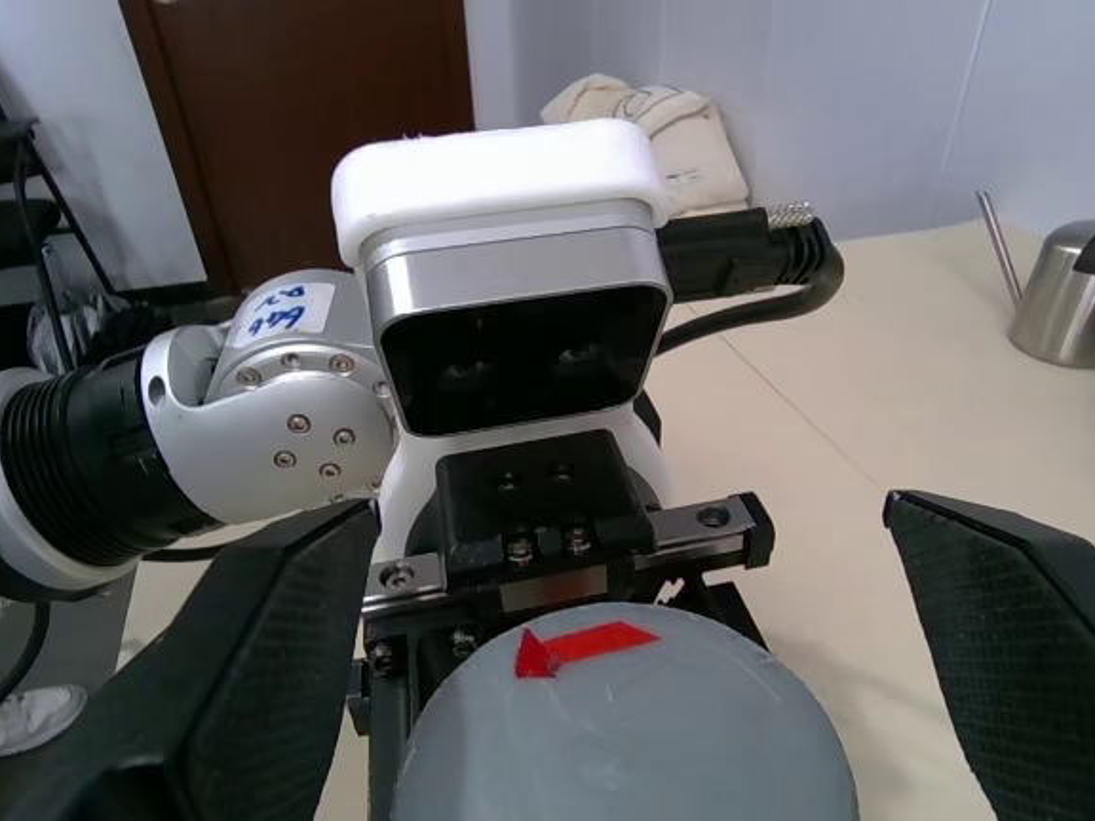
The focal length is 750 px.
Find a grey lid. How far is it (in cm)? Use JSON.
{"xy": [672, 774], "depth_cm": 7.8}
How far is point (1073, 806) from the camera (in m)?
0.067
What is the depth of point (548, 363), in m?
0.123
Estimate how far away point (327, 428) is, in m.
0.202
